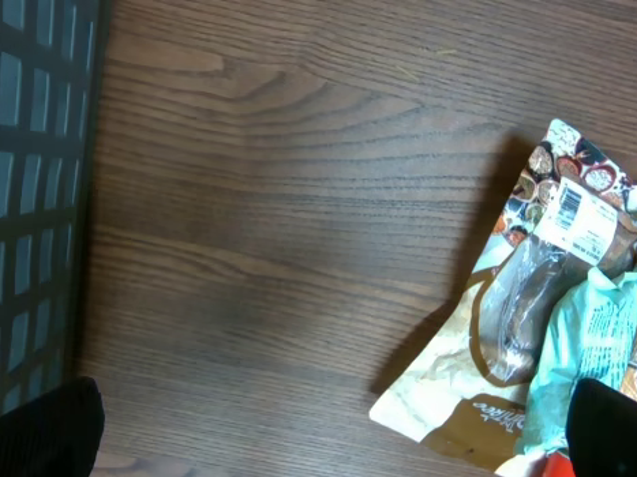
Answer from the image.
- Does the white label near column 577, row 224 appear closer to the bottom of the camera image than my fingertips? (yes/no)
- no
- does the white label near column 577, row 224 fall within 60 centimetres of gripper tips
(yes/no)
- yes
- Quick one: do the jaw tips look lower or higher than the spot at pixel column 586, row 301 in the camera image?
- lower
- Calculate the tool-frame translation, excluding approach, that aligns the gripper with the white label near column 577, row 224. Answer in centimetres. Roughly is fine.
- right by 15 centimetres, then down by 3 centimetres
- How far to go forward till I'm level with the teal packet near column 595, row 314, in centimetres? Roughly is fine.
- 15 centimetres
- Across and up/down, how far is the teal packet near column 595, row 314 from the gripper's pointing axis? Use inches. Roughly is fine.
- right by 6 inches, then down by 3 inches
